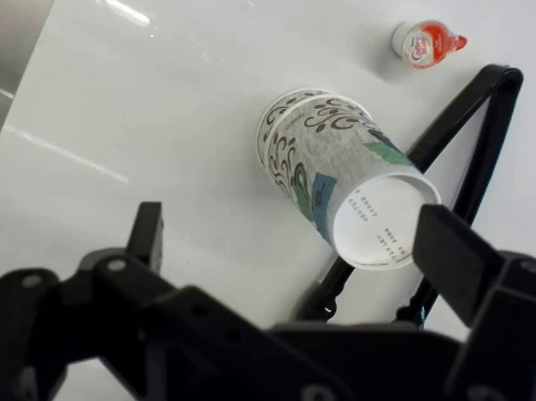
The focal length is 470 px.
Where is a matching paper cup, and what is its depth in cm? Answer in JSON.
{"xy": [271, 122], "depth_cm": 36.2}
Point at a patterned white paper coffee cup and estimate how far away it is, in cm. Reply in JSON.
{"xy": [344, 159], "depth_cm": 26.6}
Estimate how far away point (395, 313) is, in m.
0.459
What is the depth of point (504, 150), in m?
0.401
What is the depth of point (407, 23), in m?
0.350
